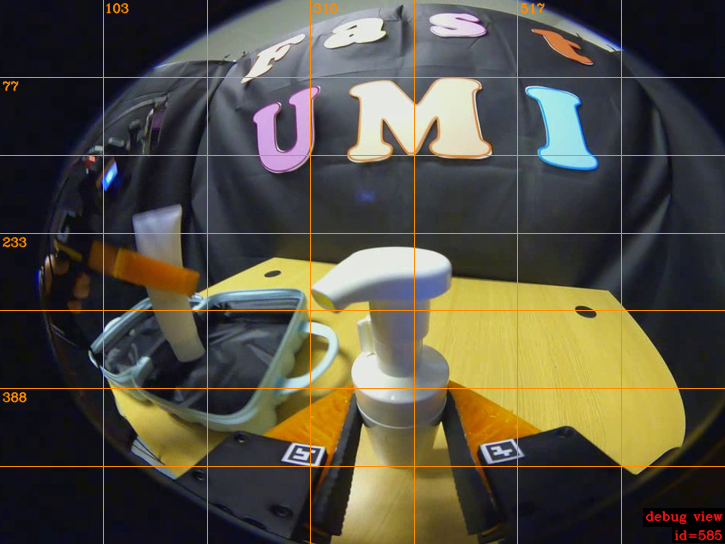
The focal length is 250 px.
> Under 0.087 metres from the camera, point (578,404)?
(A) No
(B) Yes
(A) No
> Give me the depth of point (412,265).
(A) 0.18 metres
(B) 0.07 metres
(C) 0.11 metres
(B) 0.07 metres
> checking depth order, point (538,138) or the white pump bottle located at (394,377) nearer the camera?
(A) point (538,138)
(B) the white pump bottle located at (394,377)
(B) the white pump bottle located at (394,377)
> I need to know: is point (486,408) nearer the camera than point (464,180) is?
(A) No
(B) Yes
(B) Yes
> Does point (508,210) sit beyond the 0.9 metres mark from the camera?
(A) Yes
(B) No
(B) No
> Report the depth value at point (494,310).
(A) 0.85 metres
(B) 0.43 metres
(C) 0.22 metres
(B) 0.43 metres
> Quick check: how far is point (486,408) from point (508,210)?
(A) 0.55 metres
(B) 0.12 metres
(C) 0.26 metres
(A) 0.55 metres
